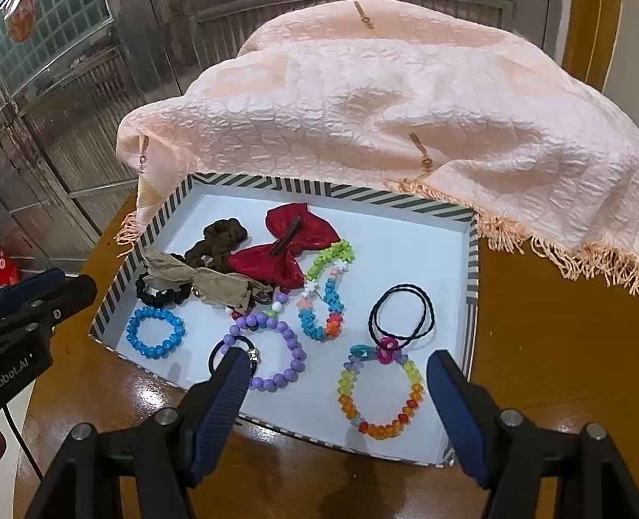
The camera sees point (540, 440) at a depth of 55 millimetres.
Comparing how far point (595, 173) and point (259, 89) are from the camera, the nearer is point (595, 173).
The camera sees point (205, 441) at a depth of 70 millimetres.
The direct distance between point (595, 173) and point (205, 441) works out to 357 millimetres.
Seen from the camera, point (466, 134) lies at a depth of 284 millimetres.
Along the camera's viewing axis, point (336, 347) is 246 millimetres out.
